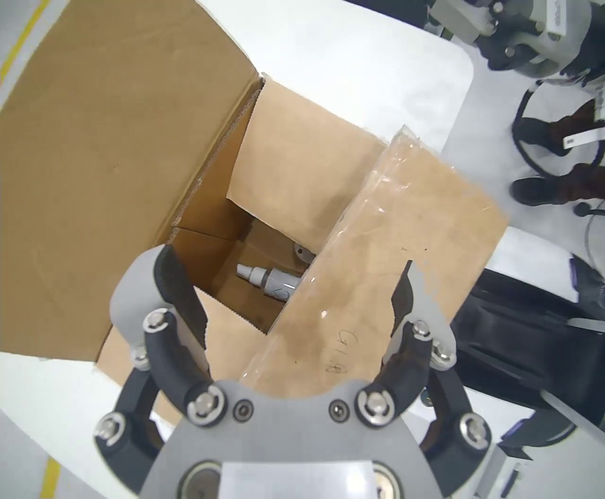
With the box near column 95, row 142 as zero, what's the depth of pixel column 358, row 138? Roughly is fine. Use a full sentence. Behind the box near column 95, row 142, at a greater camera distance, sits pixel column 358, row 138, by 0.04 metres.
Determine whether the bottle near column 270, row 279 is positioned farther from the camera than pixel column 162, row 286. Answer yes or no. Yes.
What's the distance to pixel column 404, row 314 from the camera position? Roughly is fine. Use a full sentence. Measured from the camera, pixel column 404, row 314 is 0.10 metres away.
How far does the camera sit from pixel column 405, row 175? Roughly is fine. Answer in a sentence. The camera's distance to pixel column 405, row 175 comes out to 0.16 metres.
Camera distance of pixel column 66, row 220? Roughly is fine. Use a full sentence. The estimated depth of pixel column 66, row 220 from the camera is 0.15 metres.
